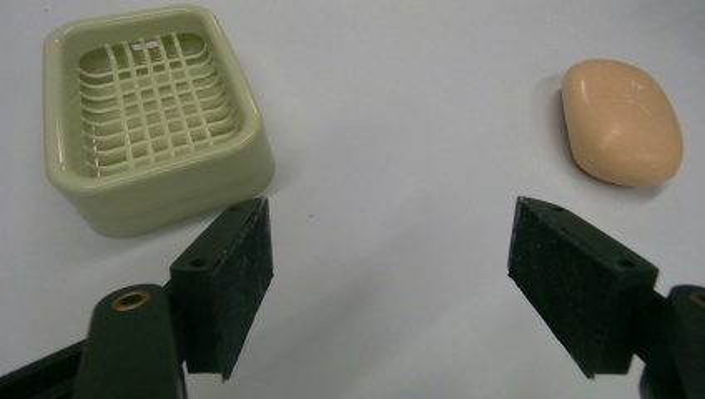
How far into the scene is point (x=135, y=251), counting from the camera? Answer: Approximately 15.3 centimetres
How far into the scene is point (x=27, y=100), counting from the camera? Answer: Approximately 19.9 centimetres
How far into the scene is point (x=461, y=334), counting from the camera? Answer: Approximately 14.1 centimetres
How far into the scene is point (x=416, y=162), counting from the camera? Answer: Approximately 19.0 centimetres
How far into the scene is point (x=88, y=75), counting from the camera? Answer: Approximately 18.6 centimetres
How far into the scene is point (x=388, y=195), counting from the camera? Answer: Approximately 17.7 centimetres
